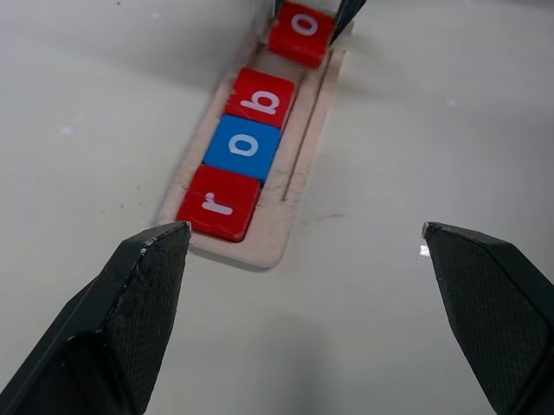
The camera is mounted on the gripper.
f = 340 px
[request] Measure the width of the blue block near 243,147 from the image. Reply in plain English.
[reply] The blue block near 243,147 has a width of 1.2 in.
